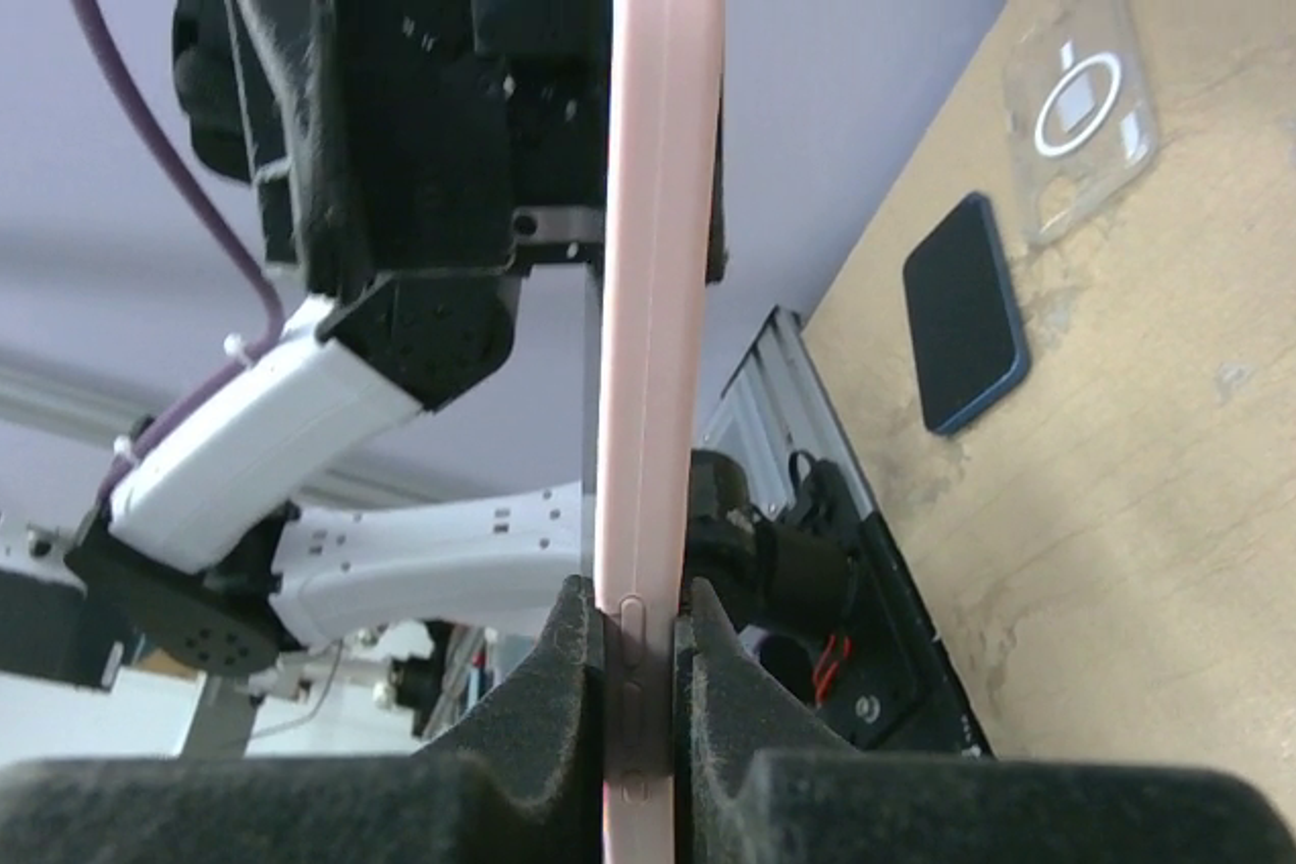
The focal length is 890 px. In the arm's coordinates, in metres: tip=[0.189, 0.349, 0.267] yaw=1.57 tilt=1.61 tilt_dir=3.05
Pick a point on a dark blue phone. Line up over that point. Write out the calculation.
Dark blue phone: pixel (964, 312)
Spot straight below the gripper: right of the image
Offset right in the image ~ -0.070 m
Offset up in the image ~ 0.330 m
Image right, in the arm's axes = (cos(yaw), sin(yaw)) = (cos(1.57), sin(1.57)) = (0.001, 1.000)
Image up, in the arm's axes = (-sin(yaw), cos(yaw)) = (-1.000, 0.001)
Move = offset right * image right + offset up * image up = -0.070 * (0.001, 1.000) + 0.330 * (-1.000, 0.001) = (-0.330, -0.070) m
Goal = tip + move = (0.189, 0.349) + (-0.330, -0.070) = (-0.141, 0.279) m
Length of the move = sqrt((-0.330)**2 + (-0.070)**2) = 0.337 m
Already lined up (within 0.02 m)? 0.337 >= 0.02, so no
